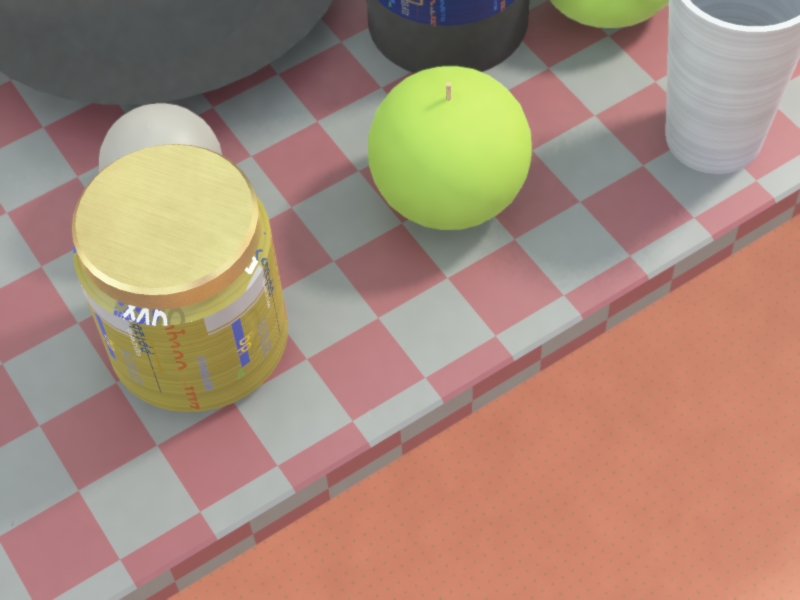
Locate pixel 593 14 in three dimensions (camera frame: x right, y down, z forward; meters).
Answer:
(0.100, -0.148, 0.774)

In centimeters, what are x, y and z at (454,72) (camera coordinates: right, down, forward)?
(2.6, -10.7, 70.5)

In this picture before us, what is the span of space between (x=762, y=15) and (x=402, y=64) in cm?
18.9

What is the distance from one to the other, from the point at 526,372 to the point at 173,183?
0.643ft

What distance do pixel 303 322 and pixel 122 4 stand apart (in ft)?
0.766

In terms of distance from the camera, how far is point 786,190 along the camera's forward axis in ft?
2.446

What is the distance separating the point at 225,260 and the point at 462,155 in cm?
13.3

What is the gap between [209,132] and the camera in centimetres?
72.2

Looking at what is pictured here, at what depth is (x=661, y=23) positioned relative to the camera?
810mm

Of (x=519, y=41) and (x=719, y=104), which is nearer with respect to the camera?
(x=719, y=104)

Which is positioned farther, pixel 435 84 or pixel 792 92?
pixel 792 92

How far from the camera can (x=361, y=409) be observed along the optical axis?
27.03 inches

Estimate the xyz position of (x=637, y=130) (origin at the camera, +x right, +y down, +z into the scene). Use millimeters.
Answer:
(122, -87, 770)

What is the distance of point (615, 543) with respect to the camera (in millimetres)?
1359

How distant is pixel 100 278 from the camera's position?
2.008ft

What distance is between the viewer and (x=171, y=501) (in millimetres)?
665

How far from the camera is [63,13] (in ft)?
2.706

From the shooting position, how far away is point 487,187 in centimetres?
69.3

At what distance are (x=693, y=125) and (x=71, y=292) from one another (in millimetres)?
313

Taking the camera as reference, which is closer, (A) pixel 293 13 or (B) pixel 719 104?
(B) pixel 719 104

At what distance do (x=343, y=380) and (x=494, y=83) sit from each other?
0.515ft
